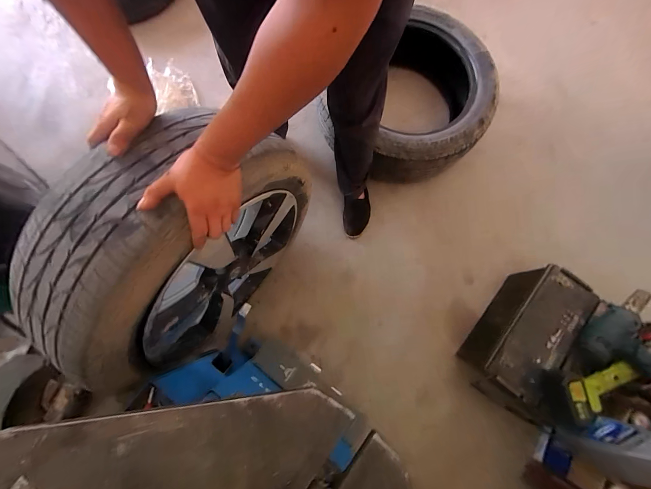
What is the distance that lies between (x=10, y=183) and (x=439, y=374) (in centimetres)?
152.0

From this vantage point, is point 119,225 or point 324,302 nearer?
point 119,225

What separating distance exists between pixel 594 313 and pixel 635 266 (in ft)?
1.76

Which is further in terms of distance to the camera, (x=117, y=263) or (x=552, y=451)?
(x=552, y=451)

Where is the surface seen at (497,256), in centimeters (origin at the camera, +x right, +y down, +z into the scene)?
(65.1, 4.4, 105.6)

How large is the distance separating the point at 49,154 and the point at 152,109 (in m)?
1.08

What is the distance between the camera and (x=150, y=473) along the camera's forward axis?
28.1 centimetres

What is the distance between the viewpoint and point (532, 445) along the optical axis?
35.94 inches

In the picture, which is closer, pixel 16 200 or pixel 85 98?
pixel 16 200

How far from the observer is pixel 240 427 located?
0.29 m

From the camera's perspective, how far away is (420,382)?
99.1cm

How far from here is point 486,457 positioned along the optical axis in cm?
93.4

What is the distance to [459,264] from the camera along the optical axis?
1.06 meters

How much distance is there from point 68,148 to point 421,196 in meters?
1.45

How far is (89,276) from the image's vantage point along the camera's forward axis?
0.38 meters

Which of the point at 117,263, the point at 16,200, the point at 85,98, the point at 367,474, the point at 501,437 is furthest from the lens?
the point at 85,98

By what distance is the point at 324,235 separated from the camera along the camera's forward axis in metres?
1.06

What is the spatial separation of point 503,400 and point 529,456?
0.26 meters

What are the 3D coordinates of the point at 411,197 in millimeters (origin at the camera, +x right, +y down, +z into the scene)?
(344, -185, 1107)

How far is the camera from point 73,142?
1139 mm

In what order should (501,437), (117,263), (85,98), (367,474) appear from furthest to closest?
(85,98), (501,437), (117,263), (367,474)

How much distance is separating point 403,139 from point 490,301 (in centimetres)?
64.7

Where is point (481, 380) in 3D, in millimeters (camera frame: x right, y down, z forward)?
(508, 442, 907)
